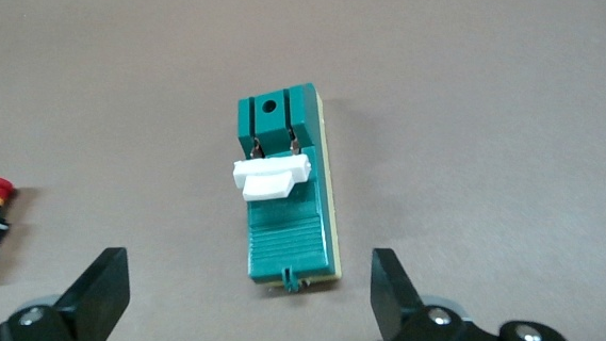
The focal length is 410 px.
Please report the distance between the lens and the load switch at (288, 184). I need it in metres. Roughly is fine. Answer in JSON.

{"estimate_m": 0.20}

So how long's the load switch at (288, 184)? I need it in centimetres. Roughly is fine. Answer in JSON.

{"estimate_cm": 11}

